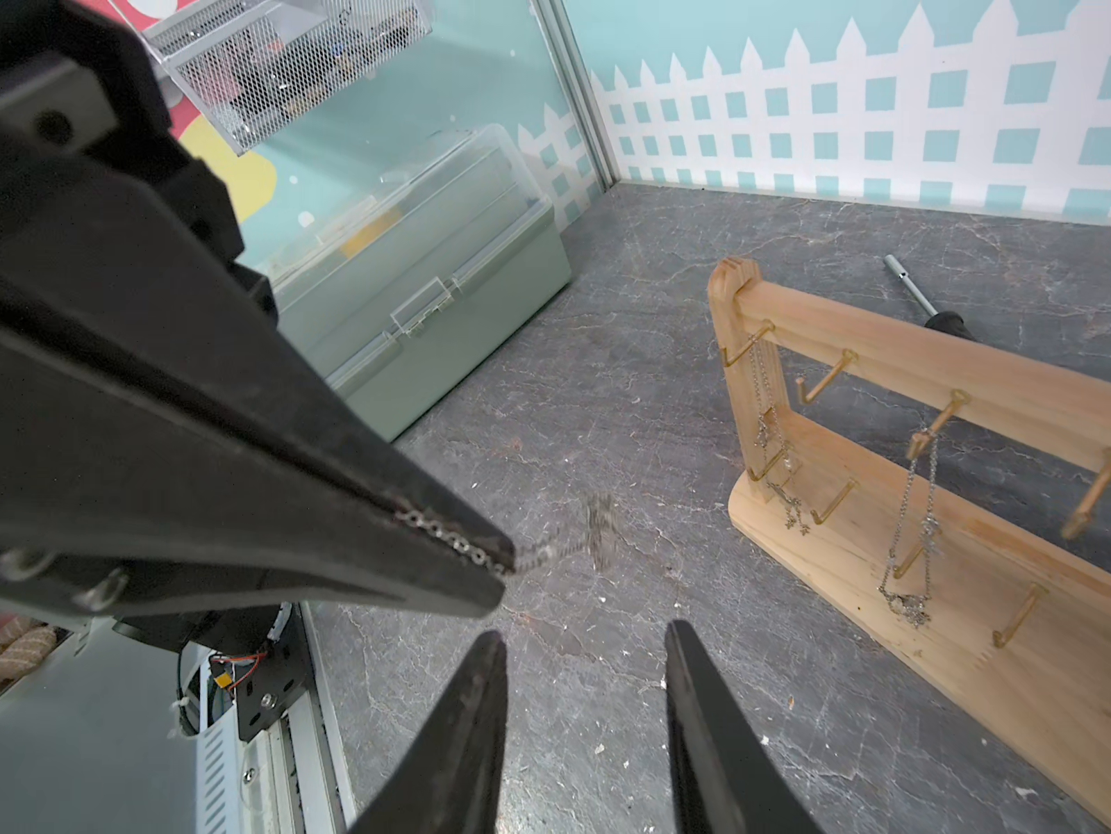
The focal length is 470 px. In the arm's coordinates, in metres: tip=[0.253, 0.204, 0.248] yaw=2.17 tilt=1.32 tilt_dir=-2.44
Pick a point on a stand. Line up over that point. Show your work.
Stand: pixel (971, 369)
Where the gripper would land: below the picture
Offset right in the picture ≈ 0.128 m
Offset up in the picture ≈ 0.097 m
Picture right, in the arm's axes = (cos(yaw), sin(yaw)) = (cos(2.17), sin(2.17)) = (-0.564, 0.826)
Picture up, in the arm's axes = (-sin(yaw), cos(yaw)) = (-0.826, -0.564)
Move = offset right * picture right + offset up * picture up = 0.128 * (-0.564, 0.826) + 0.097 * (-0.826, -0.564) = (-0.152, 0.051) m
New position = tip + move = (0.253, 0.204) + (-0.152, 0.051) = (0.101, 0.255) m
Length of the move = sqrt((-0.152)^2 + 0.051^2) = 0.160 m
Already lined up (within 0.02 m)? 0.160 >= 0.02, so no
